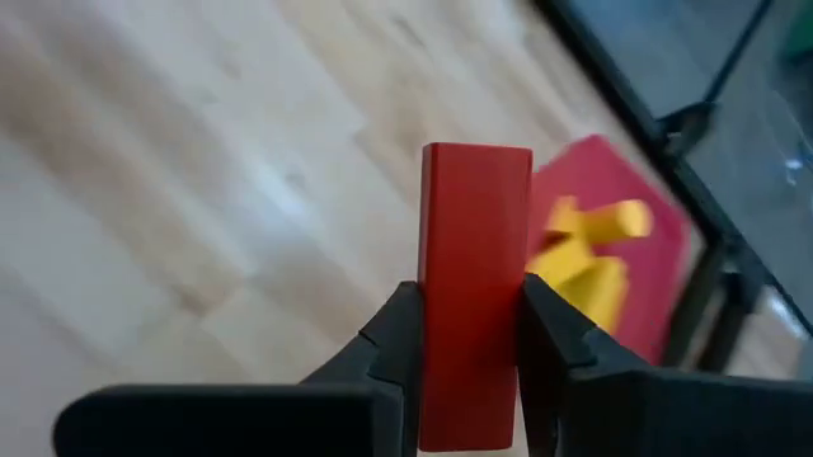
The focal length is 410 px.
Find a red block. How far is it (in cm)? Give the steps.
Position in the image: (475, 183)
Opposite edges: (425, 296), (516, 302)
Size in the image = √((516 − 425)² + (302 − 296)²) = 91 px
Actual size ≈ 2.1 cm
Distance from the camera = focal length × actual size ÷ size in the image = 410 × 2.1 ÷ 91 = 9.5 cm
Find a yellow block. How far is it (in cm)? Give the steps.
Position in the image: (616, 222)
Opposite edges: (583, 228), (651, 215)
Size in the image = √((651 − 583)² + (228 − 215)²) = 69 px
Actual size ≈ 5.2 cm
Distance from the camera = focal length × actual size ÷ size in the image = 410 × 5.2 ÷ 69 = 30.9 cm
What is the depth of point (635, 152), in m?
0.430
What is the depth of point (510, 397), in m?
0.096
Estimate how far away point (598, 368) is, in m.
0.062
